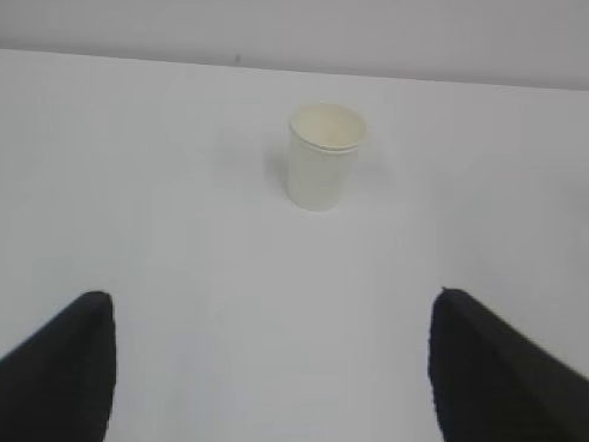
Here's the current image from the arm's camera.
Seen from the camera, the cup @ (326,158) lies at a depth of 52 centimeters.
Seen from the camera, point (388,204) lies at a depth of 59 centimeters.
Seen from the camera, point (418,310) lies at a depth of 50 centimeters.
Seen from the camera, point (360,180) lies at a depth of 61 centimeters.
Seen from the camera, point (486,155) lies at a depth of 68 centimeters.
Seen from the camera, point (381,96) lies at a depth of 74 centimeters.
